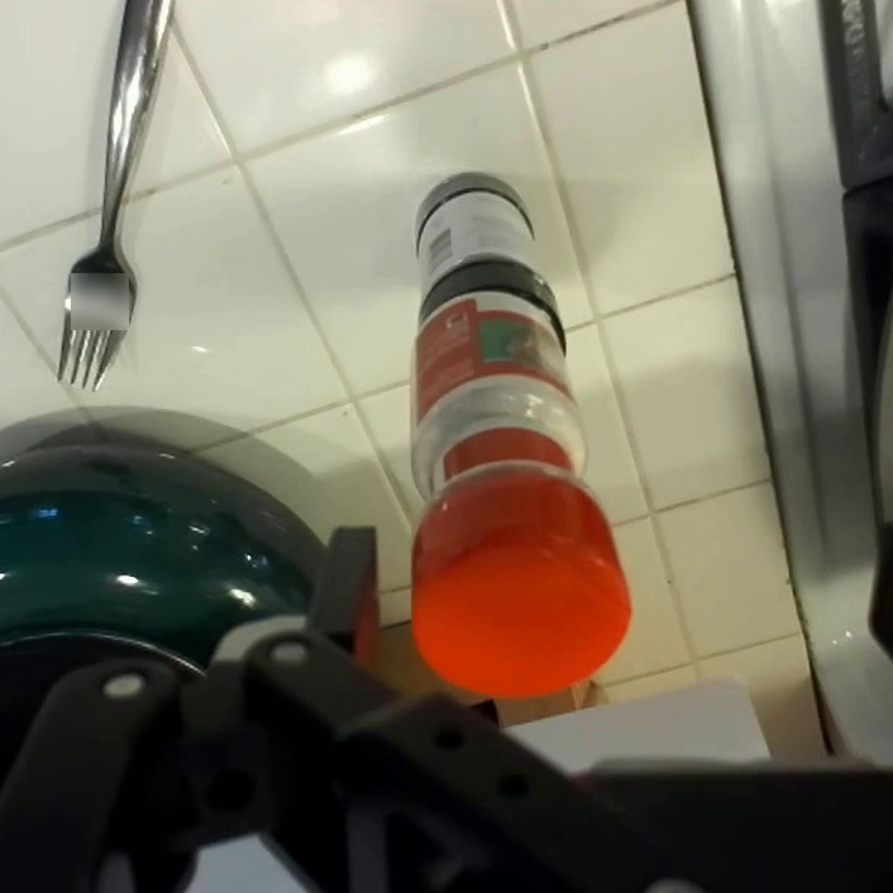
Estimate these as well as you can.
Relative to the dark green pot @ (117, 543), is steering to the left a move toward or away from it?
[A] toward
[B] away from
A

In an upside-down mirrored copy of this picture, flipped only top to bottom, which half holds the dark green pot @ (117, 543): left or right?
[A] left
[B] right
A

